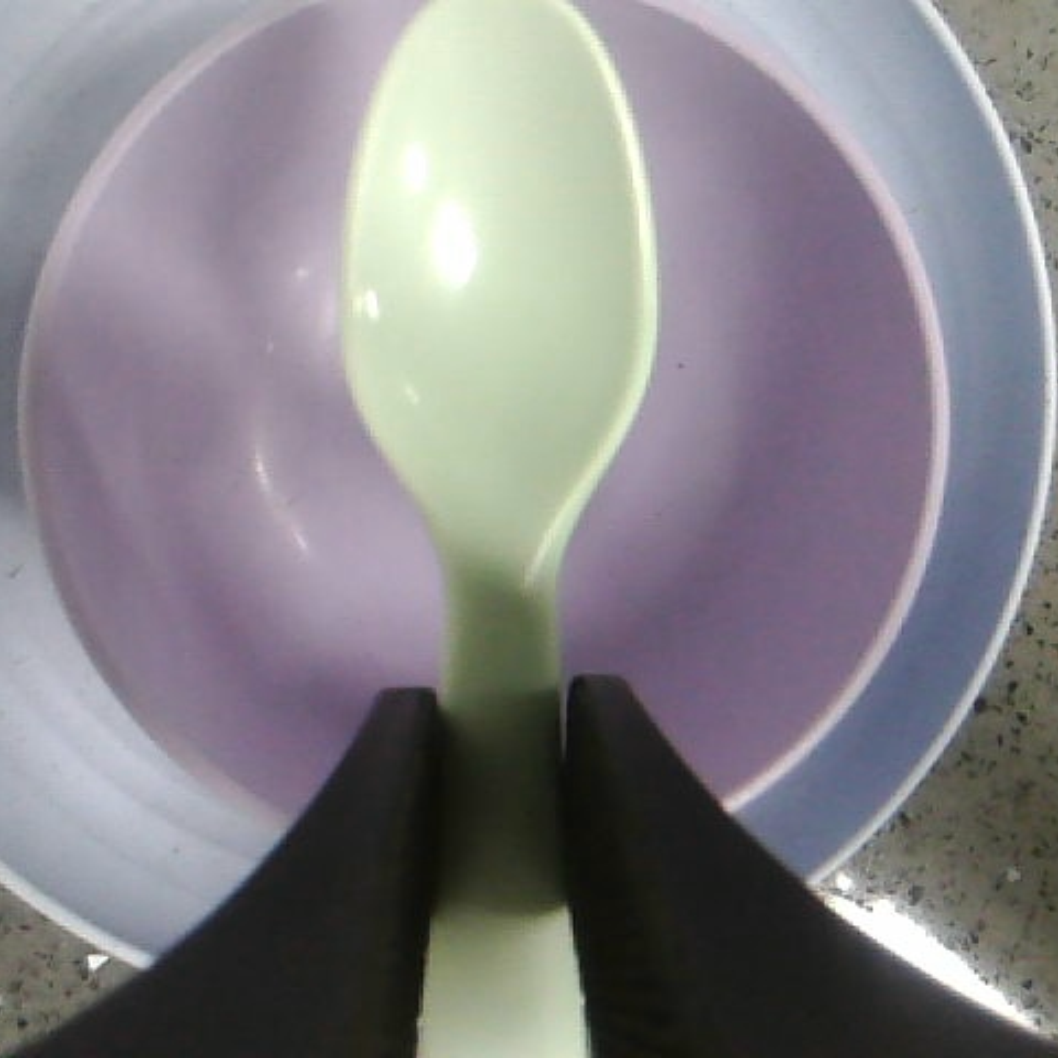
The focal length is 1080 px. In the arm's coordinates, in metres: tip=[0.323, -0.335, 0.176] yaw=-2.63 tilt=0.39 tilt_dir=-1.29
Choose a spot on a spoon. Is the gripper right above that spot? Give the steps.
Spoon: pixel (499, 230)
Where the gripper would land: (499, 752)
Offset right in the picture ≈ -0.003 m
Offset up in the picture ≈ 0.056 m
Picture right, in the arm's axes = (cos(yaw), sin(yaw)) = (cos(-2.63), sin(-2.63)) = (-0.872, -0.490)
Picture up, in the arm's axes = (-sin(yaw), cos(yaw)) = (0.490, -0.872)
Move = offset right × picture right + offset up × picture up = -0.003 × (-0.872, -0.490) + 0.056 × (0.490, -0.872) = (0.030, -0.047) m
Goal = tip + move = (0.323, -0.335) + (0.030, -0.047) = (0.353, -0.382) m
Length of the move = √(0.030² + (-0.047)²) = 0.056 m
Lined up (within 0.02 m)? 0.056 ≥ 0.02, so no
